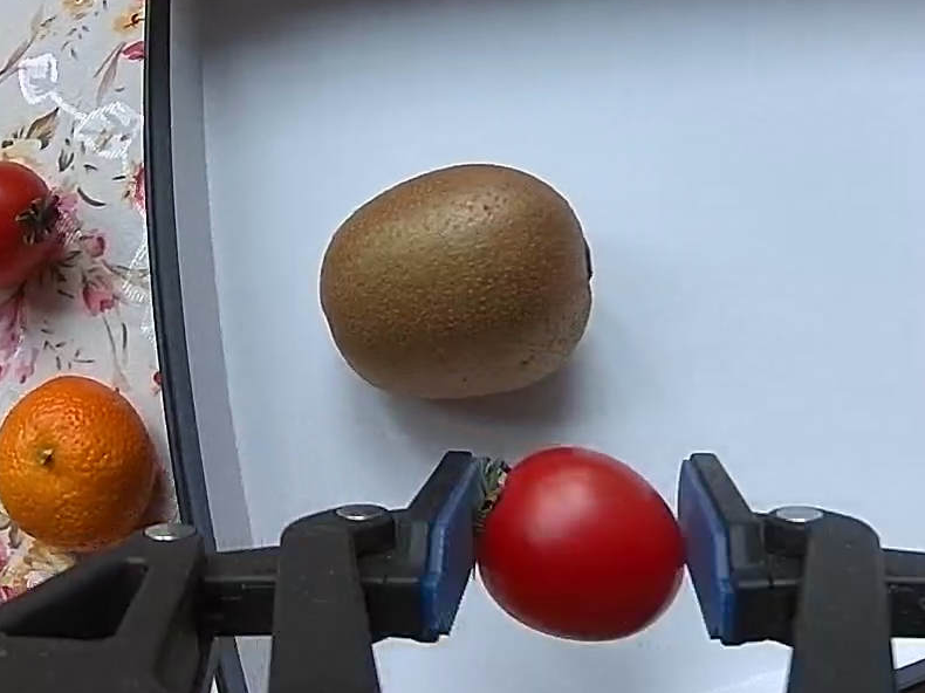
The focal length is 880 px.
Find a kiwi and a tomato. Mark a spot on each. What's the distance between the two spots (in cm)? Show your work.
Kiwi: at (452, 281), depth ≈ 17.0 cm
Tomato: at (576, 550), depth ≈ 12.8 cm
Difference in the image plane ≈ 4.7 cm
Depth difference = 17.0 − 12.8 = 4.2 cm
Distance = √(difference in the image plane² + depth difference²) = √(4.7² + 4.2²) = 6.3 cm
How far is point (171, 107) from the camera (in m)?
0.187
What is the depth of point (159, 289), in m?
0.166
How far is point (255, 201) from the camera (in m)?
0.211
